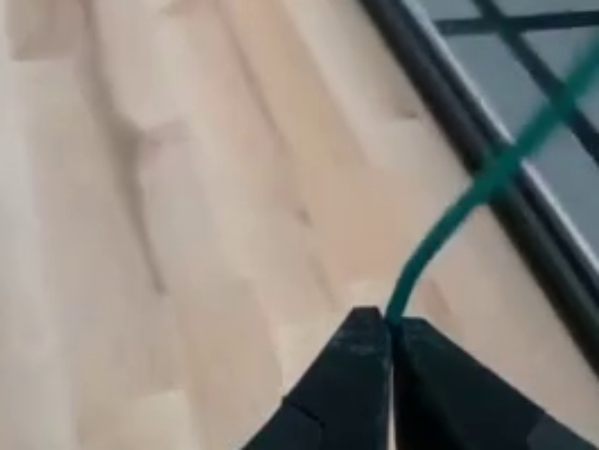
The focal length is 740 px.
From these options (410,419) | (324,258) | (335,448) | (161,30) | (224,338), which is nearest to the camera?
(335,448)

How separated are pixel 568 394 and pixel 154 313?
0.188m

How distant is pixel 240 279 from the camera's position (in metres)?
0.340

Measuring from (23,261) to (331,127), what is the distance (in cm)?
18.0

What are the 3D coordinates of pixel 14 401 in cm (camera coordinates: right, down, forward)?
(-11.0, 6.8, 28.8)

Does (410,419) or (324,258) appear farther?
(324,258)

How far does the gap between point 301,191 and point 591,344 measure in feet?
0.524

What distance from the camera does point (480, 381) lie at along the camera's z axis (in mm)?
82

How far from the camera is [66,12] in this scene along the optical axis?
1.469ft

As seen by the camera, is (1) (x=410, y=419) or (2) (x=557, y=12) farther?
(2) (x=557, y=12)

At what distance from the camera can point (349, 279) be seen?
34.9 centimetres

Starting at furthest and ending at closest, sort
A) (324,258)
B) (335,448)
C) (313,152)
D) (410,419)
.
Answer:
(313,152) → (324,258) → (410,419) → (335,448)

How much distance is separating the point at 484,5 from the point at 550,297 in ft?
5.704

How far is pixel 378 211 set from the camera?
38.0 centimetres

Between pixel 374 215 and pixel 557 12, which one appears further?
pixel 557 12

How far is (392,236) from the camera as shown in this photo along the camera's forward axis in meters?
0.371

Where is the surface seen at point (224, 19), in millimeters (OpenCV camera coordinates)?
(-47, -131, 467)

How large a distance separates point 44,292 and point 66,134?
0.099m

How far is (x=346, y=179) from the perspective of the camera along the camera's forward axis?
0.391 metres

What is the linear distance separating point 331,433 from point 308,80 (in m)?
0.386

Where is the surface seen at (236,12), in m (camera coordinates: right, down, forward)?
(-0.041, -0.138, 0.474)

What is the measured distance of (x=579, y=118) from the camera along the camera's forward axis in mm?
1687

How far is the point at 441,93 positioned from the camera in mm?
430
